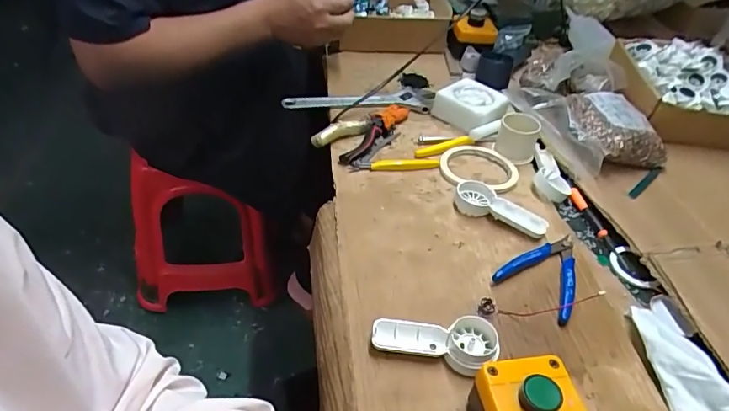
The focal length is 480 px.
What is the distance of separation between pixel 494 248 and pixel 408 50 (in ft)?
1.41

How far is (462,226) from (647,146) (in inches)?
11.38

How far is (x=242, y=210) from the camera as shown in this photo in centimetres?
100.8

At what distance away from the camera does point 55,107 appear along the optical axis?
38.74 inches

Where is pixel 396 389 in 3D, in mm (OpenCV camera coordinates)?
(28, 157, 412)

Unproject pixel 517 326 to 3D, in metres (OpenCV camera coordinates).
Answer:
(0.147, 0.116, 0.466)

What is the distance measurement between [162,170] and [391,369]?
70.2cm

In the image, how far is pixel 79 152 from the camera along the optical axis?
102.6 cm

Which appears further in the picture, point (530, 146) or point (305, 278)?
point (305, 278)

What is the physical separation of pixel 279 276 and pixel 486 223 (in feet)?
3.00

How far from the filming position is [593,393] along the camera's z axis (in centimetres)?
42.1

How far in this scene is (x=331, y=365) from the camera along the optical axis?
444mm

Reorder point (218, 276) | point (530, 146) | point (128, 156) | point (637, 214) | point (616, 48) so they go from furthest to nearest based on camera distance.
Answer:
point (218, 276)
point (128, 156)
point (616, 48)
point (530, 146)
point (637, 214)

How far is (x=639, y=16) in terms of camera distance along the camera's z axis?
105.8 centimetres

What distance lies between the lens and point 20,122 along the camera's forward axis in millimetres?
1050

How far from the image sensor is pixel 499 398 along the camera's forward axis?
35.6 cm

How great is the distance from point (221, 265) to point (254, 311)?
0.17 m

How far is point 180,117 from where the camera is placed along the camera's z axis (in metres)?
0.89

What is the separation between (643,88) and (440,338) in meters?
0.51

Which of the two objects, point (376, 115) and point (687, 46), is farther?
point (687, 46)

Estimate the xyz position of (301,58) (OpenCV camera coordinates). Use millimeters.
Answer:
(-112, -263, 866)

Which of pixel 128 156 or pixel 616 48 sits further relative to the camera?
pixel 128 156

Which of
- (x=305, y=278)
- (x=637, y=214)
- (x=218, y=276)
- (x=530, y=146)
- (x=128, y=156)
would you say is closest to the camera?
(x=637, y=214)
